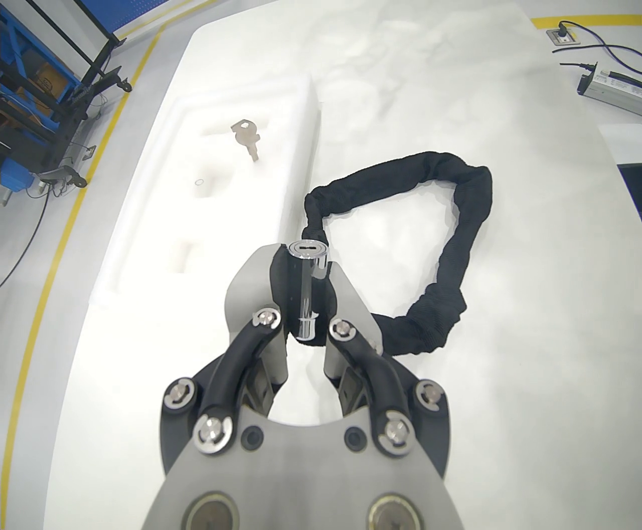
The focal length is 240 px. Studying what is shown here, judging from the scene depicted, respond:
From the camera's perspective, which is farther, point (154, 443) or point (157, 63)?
point (157, 63)

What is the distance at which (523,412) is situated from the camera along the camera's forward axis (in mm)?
156

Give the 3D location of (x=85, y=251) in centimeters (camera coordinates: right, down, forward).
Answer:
(-131.9, -11.4, 136.3)

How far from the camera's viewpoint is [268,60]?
1.269 ft

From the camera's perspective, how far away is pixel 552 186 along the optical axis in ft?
0.670

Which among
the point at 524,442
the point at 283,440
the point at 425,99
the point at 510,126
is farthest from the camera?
the point at 425,99

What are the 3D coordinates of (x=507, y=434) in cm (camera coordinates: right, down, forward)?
(14.0, 11.4, 15.4)

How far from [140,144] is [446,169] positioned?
1.982 metres

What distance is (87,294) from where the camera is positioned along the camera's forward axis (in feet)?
4.066

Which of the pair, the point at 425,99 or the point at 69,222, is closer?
the point at 425,99

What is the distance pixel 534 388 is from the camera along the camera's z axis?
0.159 metres

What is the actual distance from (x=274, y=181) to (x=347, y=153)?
10.0 centimetres

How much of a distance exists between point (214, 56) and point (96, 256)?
1.389 m

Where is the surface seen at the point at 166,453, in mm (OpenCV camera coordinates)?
(-37, 49, 60)

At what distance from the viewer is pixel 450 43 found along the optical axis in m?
0.302

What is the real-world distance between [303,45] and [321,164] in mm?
267

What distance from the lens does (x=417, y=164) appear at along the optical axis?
0.744 feet

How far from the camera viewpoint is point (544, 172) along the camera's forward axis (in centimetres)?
21.1

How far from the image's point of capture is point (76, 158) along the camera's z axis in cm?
179.0

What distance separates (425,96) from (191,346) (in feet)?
1.282

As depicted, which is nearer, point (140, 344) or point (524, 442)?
point (524, 442)

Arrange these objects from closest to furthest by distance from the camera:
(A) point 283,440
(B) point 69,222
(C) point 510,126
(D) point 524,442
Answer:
(A) point 283,440, (D) point 524,442, (C) point 510,126, (B) point 69,222

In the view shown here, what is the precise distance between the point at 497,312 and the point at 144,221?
36.6 cm
